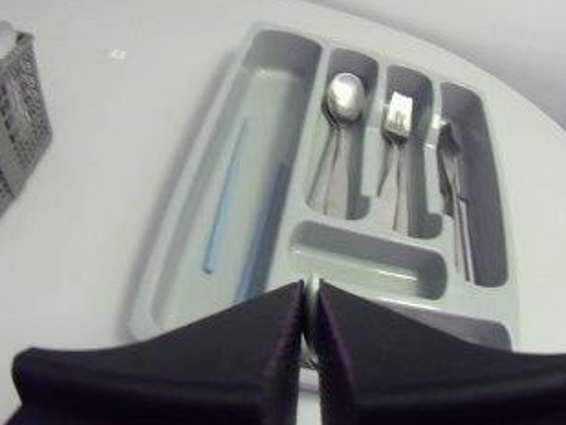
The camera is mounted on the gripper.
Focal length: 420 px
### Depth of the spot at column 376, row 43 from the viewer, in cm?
56.7

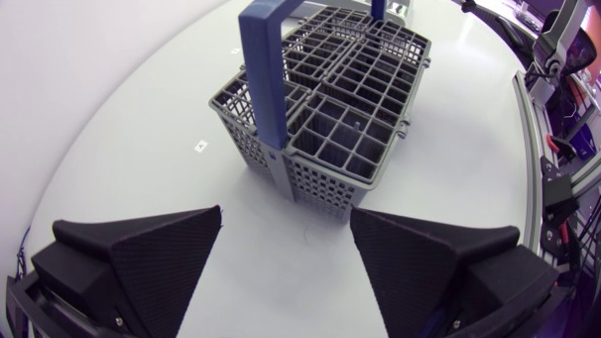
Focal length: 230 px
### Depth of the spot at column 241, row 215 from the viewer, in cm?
25.0

